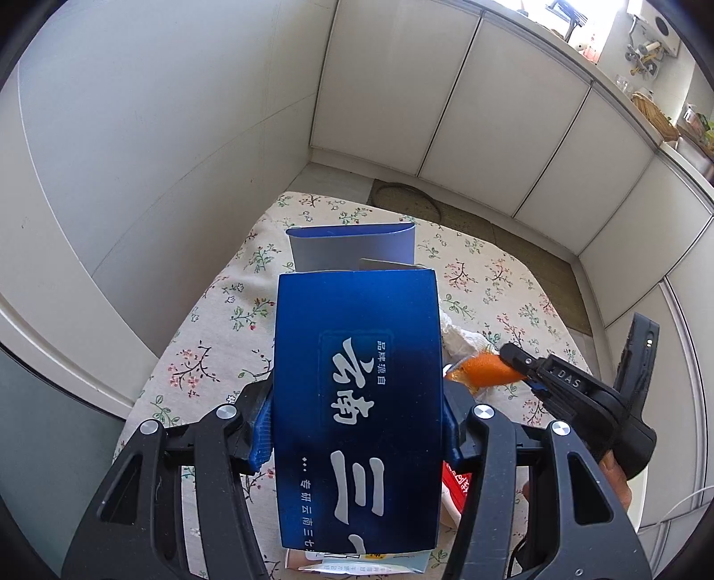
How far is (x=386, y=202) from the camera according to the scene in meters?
0.89

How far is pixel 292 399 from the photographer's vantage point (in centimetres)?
8.3

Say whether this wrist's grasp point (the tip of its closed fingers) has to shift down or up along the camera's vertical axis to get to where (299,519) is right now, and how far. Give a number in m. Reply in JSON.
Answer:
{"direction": "down", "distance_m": 0.043}

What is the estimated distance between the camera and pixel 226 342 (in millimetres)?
253

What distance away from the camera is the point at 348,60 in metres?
0.60

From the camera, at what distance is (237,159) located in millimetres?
471

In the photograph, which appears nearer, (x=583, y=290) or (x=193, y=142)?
(x=193, y=142)

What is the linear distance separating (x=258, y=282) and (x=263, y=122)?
43.3 centimetres

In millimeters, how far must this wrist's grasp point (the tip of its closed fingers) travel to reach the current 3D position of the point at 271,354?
156

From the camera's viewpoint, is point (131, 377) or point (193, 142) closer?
point (131, 377)

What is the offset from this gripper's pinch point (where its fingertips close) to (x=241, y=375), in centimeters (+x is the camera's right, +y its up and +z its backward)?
(-11.0, -4.5, -10.8)

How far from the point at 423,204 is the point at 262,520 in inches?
38.35

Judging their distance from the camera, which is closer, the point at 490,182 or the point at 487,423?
the point at 487,423

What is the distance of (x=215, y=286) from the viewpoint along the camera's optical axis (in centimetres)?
29.1

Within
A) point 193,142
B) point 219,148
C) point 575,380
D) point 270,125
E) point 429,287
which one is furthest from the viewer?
point 270,125

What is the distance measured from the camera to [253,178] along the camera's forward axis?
1.892 ft

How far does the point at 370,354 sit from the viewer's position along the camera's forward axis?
0.280 feet

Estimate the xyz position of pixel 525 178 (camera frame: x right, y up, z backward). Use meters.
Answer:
(0.579, 0.392, -0.763)

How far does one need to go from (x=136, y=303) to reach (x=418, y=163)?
87.8cm

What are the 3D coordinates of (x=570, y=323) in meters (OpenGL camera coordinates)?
(0.780, -0.113, -0.778)

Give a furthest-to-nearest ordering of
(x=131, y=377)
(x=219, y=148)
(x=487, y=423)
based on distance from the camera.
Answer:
(x=219, y=148) → (x=131, y=377) → (x=487, y=423)

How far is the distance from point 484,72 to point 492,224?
595mm

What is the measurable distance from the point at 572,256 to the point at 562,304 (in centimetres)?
31.2

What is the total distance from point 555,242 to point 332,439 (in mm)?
1222

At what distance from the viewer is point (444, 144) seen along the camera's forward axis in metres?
0.76

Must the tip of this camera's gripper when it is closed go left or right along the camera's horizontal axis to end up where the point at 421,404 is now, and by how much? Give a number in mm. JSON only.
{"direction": "right", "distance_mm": 20}

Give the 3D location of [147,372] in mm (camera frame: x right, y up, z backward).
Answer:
(-215, -82, -213)
